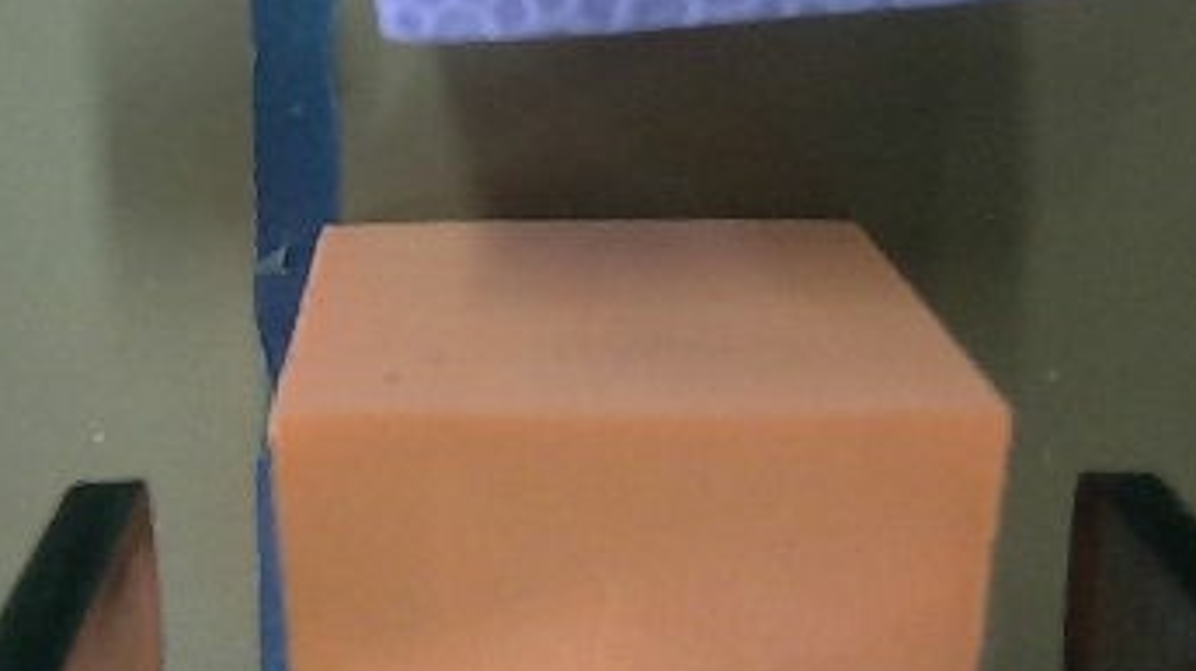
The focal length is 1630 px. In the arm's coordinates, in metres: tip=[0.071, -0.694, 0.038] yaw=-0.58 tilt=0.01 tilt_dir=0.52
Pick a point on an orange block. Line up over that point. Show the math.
Orange block: pixel (624, 519)
Going straight down, the gripper lands at: (611, 524)
Error right in the picture ≈ 0.000 m
Error up in the picture ≈ 0.011 m
Picture right, in the arm's axes = (cos(yaw), sin(yaw)) = (cos(-0.58), sin(-0.58)) = (0.836, -0.548)
Picture up, in the arm's axes = (-sin(yaw), cos(yaw)) = (0.548, 0.836)
Move = error right * picture right + error up * picture up = 0.000 * (0.836, -0.548) + 0.011 * (0.548, 0.836) = (0.006, 0.009) m
Goal = tip + move = (0.071, -0.694) + (0.006, 0.009) = (0.077, -0.685) m
Distance to move = sqrt(0.006^2 + 0.009^2) = 0.011 m
Lined up before moving (within 0.02 m)? 0.011 < 0.02, so yes
